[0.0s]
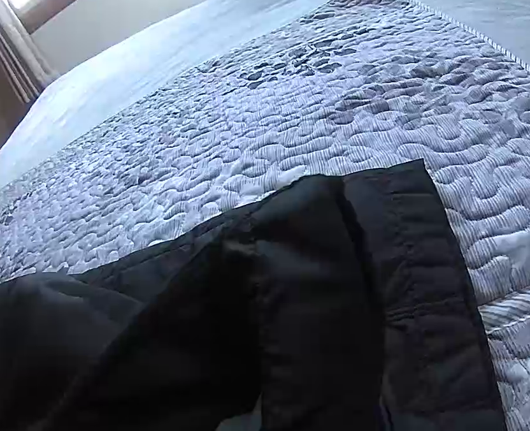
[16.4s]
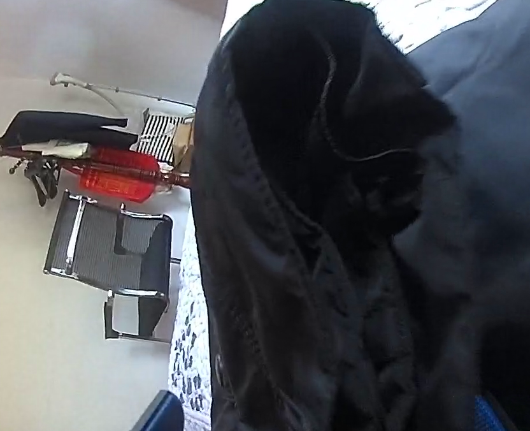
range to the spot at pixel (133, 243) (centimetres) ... 203.4
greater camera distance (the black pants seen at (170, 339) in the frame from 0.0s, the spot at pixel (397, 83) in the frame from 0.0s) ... spot at pixel (397, 83) in the frame from 0.0s
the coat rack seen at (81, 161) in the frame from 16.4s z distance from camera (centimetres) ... 200.2
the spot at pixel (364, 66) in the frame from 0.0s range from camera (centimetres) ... 39.8
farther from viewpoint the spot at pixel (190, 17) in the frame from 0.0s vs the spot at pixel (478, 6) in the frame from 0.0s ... spot at pixel (190, 17) in the frame from 0.0s
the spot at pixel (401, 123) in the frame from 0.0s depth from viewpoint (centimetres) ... 29.1
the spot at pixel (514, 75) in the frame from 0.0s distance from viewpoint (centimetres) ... 28.9
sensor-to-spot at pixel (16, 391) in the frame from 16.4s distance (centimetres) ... 176.3
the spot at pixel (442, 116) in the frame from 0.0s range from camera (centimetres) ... 27.9
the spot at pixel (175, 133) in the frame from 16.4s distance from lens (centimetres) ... 247.2
